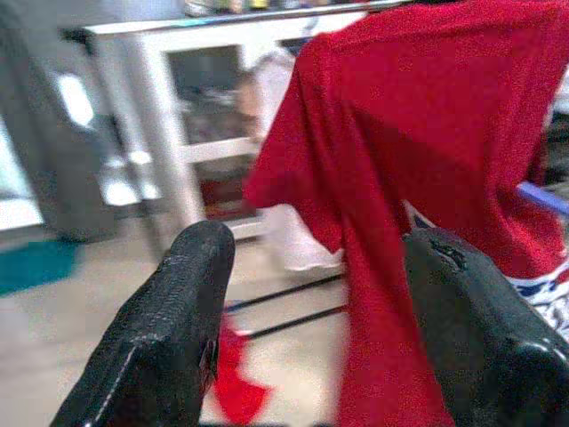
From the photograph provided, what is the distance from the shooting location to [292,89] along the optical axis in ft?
1.198

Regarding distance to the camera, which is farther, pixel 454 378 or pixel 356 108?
pixel 356 108

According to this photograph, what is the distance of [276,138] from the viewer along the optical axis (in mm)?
392

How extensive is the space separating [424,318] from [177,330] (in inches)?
2.24

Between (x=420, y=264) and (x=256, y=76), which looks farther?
(x=256, y=76)

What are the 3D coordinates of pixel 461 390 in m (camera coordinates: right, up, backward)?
(0.033, -0.034, -0.070)

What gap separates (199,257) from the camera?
75 millimetres

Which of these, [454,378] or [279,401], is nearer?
[454,378]

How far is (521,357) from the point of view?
2.26 inches

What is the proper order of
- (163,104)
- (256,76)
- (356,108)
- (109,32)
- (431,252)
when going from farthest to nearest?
(163,104), (256,76), (109,32), (356,108), (431,252)

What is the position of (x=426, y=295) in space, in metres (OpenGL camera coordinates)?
(0.032, -0.019, -0.085)

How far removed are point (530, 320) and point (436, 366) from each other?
2.7 centimetres

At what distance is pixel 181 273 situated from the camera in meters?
0.069

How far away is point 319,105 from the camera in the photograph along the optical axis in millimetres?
349

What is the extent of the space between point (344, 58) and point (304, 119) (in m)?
0.072

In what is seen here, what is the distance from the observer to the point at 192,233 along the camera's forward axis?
0.296 ft

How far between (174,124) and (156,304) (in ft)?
3.905

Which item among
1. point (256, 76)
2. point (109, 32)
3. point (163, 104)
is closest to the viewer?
point (109, 32)

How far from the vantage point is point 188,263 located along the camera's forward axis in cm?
7.2

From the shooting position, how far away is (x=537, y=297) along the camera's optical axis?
11.30 inches

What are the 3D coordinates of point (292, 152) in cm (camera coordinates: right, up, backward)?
(0.5, 6.8, -39.1)
